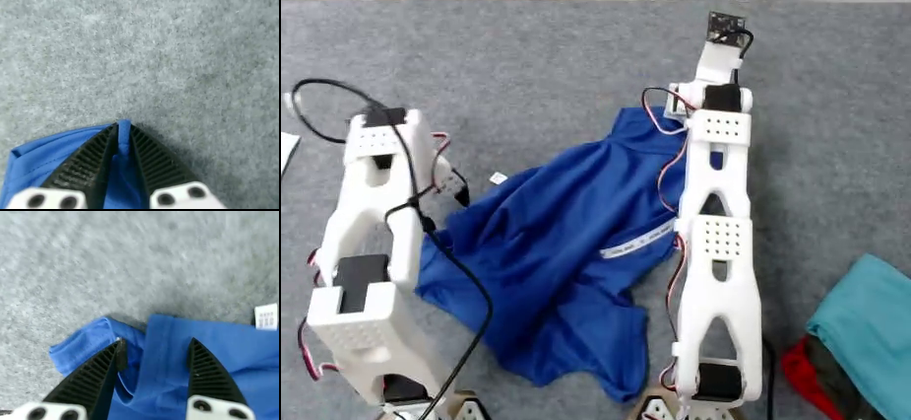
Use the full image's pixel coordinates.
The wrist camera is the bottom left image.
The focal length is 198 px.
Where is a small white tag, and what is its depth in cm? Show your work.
Position in the image: (266, 316)
Edges: (265, 305), (266, 329)
Size in pixels = √((266 - 265)² + (329 - 305)²) = 24 px
Real size ≈ 1.7 cm
Distance from the camera = focal length · real size / size in pixels = 198 · 1.7 / 24 = 14.0 cm
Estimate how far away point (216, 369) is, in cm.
9.7
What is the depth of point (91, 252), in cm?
12.2
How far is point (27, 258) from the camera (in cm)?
12.5
